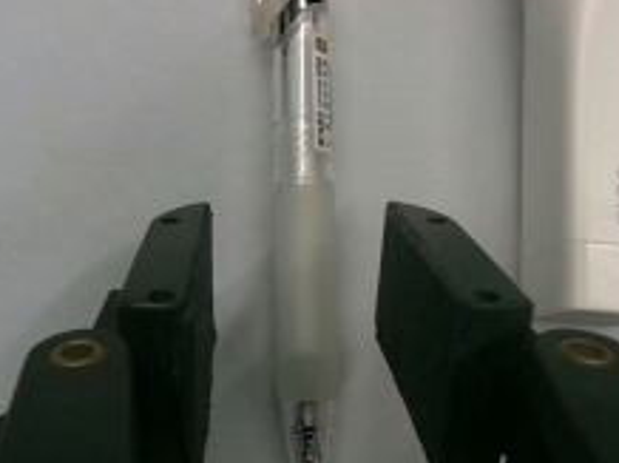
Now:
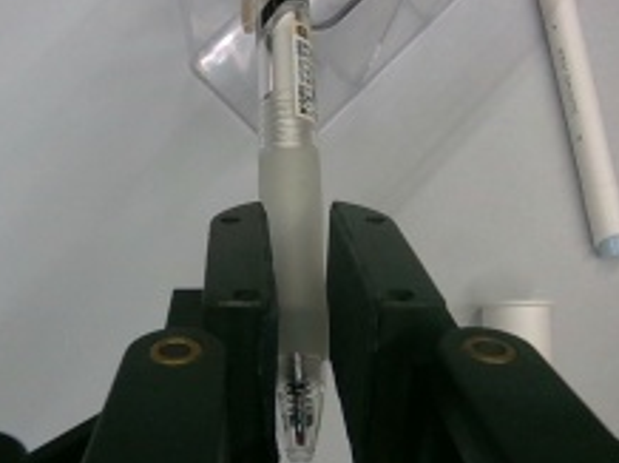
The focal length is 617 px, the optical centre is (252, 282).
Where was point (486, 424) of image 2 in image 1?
on the gripper
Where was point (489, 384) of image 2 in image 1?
on the gripper
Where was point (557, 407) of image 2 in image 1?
on the gripper
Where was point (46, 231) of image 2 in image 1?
out of view
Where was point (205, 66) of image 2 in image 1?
out of view
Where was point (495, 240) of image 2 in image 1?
out of view
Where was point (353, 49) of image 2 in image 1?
out of view
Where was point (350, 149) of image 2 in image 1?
out of view
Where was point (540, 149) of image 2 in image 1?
out of view
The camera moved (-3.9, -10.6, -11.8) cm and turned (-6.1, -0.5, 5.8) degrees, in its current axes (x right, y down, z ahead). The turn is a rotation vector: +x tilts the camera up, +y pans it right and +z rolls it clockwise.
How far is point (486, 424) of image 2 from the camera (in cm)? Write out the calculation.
In image 1: it moves with the camera, so can't triangulate
Estimated depth: about 6.5 cm
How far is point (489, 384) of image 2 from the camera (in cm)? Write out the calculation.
In image 1: it moves with the camera, so can't triangulate
Estimated depth: about 7.1 cm
